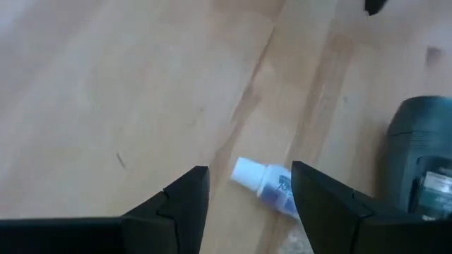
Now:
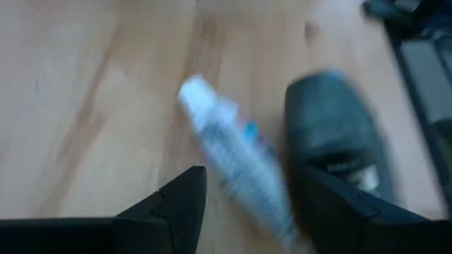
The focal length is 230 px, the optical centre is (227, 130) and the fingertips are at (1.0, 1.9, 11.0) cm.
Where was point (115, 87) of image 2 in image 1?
[267, 78]
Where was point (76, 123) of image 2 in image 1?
[242, 98]
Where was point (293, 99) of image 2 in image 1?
[408, 109]
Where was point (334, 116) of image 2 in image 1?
[442, 131]
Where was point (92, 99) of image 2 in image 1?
[252, 83]
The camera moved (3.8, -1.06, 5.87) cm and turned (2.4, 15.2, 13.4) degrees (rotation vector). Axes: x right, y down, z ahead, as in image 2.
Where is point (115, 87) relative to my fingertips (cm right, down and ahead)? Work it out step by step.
Same point in image 1: (267, 78)
Lens distortion: small
With the camera's turn undone = (267, 78) rotated by (-2.4, -15.2, -13.4) degrees = (194, 88)
Disparity in x = 194 - 115 = 79 px
Pixels from centre = 194 - 227 = -33 px
Depth = (focal length * move right - pixels from centre * move ahead) / disparity = (230 * 3.8 - (-33) * 5.87) / 79 = (874 - (-193.71)) / 79 = 1067.71 / 79 = 13.5 cm
Right of the camera = (x - centre x) * depth / focal length = (115 - 227) * 13.5 / 230 = -6.6 cm
Down from the camera = (y - centre y) * depth / focal length = (87 - 130) * 13.5 / 230 = -2.5 cm
Offset = (right, down, depth) - fingertips = (-6.6, -2.5, 13.5) - (1.0, 1.9, 11.0) = (-7.6, -4.4, 2.5) cm
Between the fingers? no
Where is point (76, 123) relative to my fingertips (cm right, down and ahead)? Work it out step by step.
Same point in image 1: (242, 98)
Lens distortion: small
With the camera's turn undone = (242, 98) rotated by (-2.4, -15.2, -13.4) degrees = (174, 112)
Disparity in x = 174 - 76 = 98 px
Pixels from centre = 174 - 227 = -53 px
Depth = (focal length * move right - pixels from centre * move ahead) / disparity = (230 * 3.8 - (-53) * 5.87) / 98 = (874 - (-311.11)) / 98 = 1185.11 / 98 = 12.1 cm
Right of the camera = (x - centre x) * depth / focal length = (76 - 227) * 12.1 / 230 = -7.9 cm
Down from the camera = (y - centre y) * depth / focal length = (123 - 130) * 12.1 / 230 = -0.4 cm
Offset = (right, down, depth) - fingertips = (-7.9, -0.4, 12.1) - (1.0, 1.9, 11.0) = (-8.9, -2.3, 1.1) cm
Between the fingers? no
